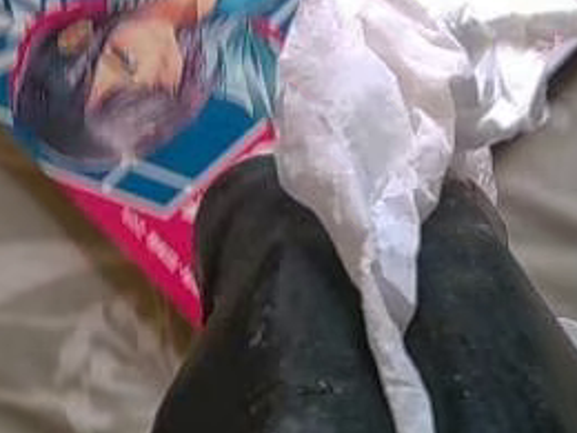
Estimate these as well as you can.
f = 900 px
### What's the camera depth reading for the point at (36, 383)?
Around 27.1 cm

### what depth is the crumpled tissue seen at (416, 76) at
Around 7.9 cm

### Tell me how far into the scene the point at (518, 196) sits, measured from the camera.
Around 27.3 cm

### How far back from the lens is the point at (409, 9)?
Around 8.6 cm

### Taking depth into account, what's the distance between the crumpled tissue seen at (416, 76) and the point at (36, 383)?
Around 21.9 cm

